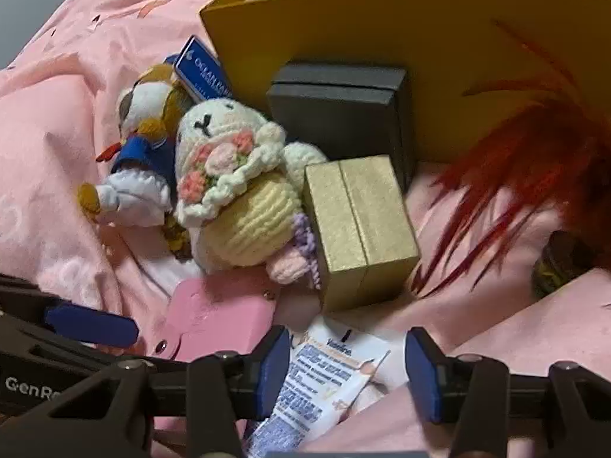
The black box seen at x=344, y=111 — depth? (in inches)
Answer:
8.7 inches, roughly.
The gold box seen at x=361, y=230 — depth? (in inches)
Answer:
8.0 inches, roughly.
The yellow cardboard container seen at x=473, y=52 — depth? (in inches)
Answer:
8.0 inches, roughly.
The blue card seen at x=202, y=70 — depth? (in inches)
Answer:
10.7 inches, roughly.
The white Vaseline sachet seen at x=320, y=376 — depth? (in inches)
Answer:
8.5 inches, roughly.
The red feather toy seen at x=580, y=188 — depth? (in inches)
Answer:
5.5 inches, roughly.
